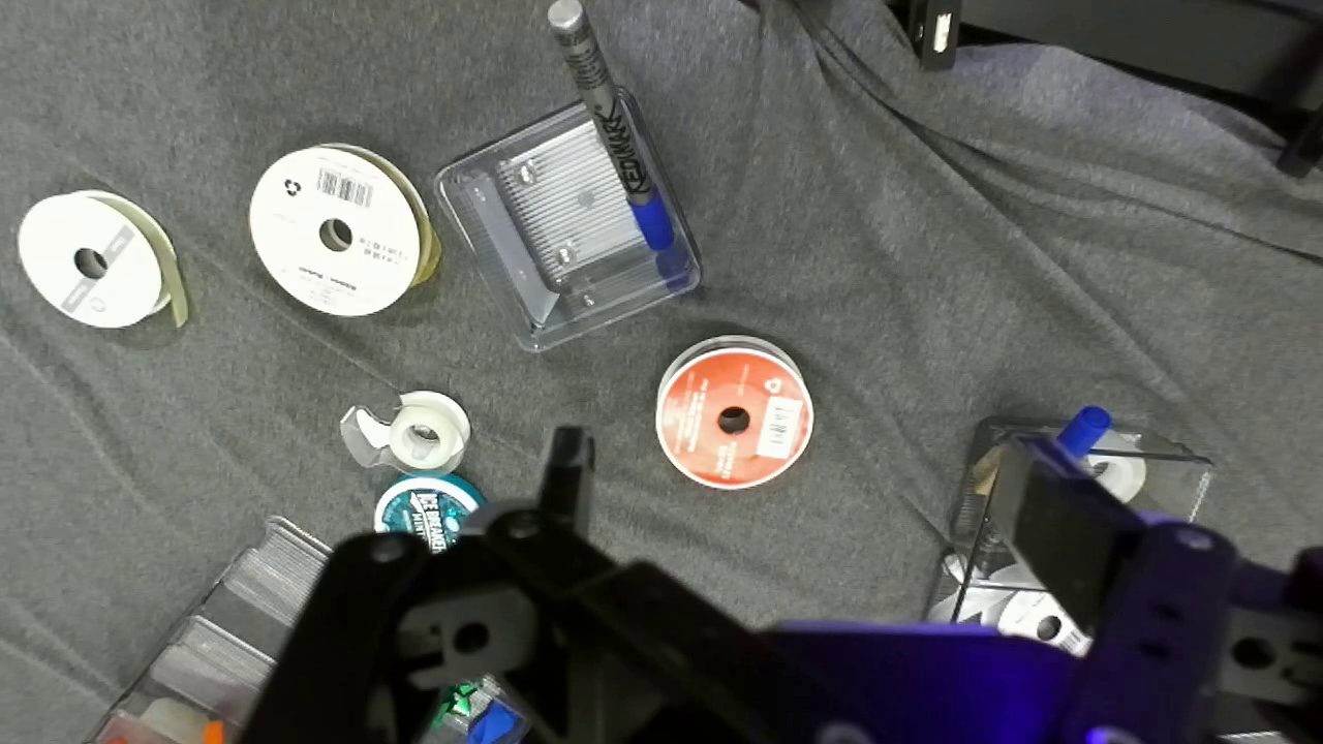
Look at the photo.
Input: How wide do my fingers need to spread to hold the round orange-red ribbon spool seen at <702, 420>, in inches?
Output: 4.1 inches
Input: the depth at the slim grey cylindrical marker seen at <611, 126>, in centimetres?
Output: 33.4 centimetres
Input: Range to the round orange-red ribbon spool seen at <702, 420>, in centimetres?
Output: 49.8 centimetres
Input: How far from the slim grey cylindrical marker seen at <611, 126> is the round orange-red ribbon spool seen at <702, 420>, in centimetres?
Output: 22.0 centimetres
